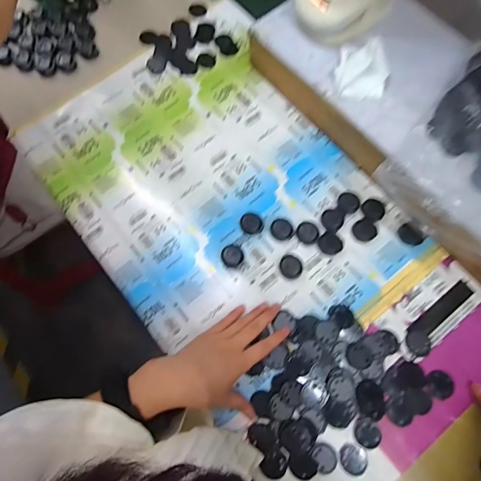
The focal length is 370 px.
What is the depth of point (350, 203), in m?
0.473
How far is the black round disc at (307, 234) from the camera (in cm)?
46.5
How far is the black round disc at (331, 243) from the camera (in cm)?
46.0
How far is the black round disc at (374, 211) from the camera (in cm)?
47.1
